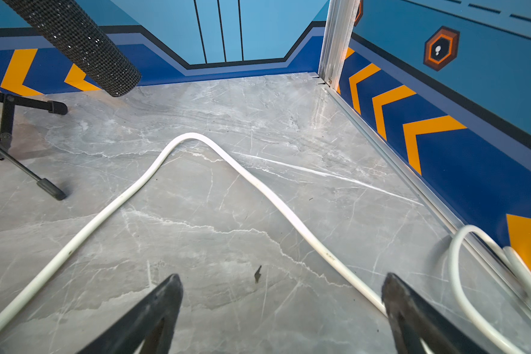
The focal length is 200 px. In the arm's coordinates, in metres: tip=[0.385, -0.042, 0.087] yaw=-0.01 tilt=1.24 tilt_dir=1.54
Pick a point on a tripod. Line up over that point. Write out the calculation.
Tripod: at (54, 107)
Where the gripper would land: (277, 320)
Error right in the image ≈ -0.311 m
Error up in the image ≈ 0.215 m
Image right, in the arm's axes = (cos(yaw), sin(yaw)) = (cos(-0.01), sin(-0.01)) = (1.000, -0.010)
Image up, in the arm's axes = (-sin(yaw), cos(yaw)) = (0.010, 1.000)
Move = error right · image right + error up · image up = -0.311 · (1.000, -0.010) + 0.215 · (0.010, 1.000) = (-0.309, 0.218) m
New position = tip + move = (0.385, -0.042) + (-0.309, 0.218) = (0.076, 0.176) m
Length of the move = √((-0.309)² + 0.218²) = 0.378 m
Lined up before the move (within 0.02 m)? 0.378 ≥ 0.02, so no
